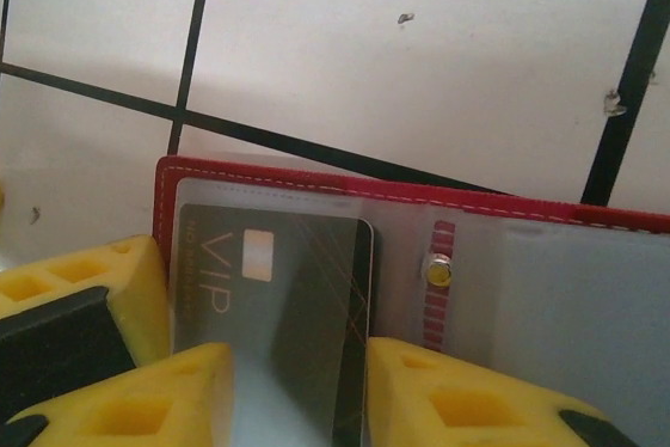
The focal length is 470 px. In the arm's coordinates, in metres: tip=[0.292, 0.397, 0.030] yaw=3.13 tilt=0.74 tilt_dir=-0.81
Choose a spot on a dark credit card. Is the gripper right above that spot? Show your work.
Dark credit card: at (277, 294)
Where the gripper would land: (324, 351)
Offset right in the picture ≈ -0.010 m
Offset up in the picture ≈ 0.012 m
Picture right, in the arm's axes = (cos(yaw), sin(yaw)) = (cos(3.13), sin(3.13)) = (-1.000, 0.012)
Picture up, in the arm's axes = (-sin(yaw), cos(yaw)) = (-0.012, -1.000)
Move = offset right × picture right + offset up × picture up = -0.010 × (-1.000, 0.012) + 0.012 × (-0.012, -1.000) = (0.010, -0.012) m
Target = tip + move = (0.292, 0.397) + (0.010, -0.012) = (0.302, 0.385) m
Length of the move = √(0.010² + (-0.012)²) = 0.016 m
Lined up (within 0.02 m)? 0.016 < 0.02, so yes
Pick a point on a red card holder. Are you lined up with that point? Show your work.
Red card holder: at (575, 212)
Where the gripper would land: (324, 351)
Offset right in the picture ≈ 0.048 m
Offset up in the picture ≈ 0.030 m
Picture right, in the arm's axes = (cos(yaw), sin(yaw)) = (cos(3.13), sin(3.13)) = (-1.000, 0.012)
Picture up, in the arm's axes = (-sin(yaw), cos(yaw)) = (-0.012, -1.000)
Move = offset right × picture right + offset up × picture up = 0.048 × (-1.000, 0.012) + 0.030 × (-0.012, -1.000) = (-0.048, -0.029) m
Target = tip + move = (0.292, 0.397) + (-0.048, -0.029) = (0.244, 0.368) m
Length of the move = √((-0.048)² + (-0.029)²) = 0.056 m
Lined up (within 0.02 m)? 0.056 ≥ 0.02, so no
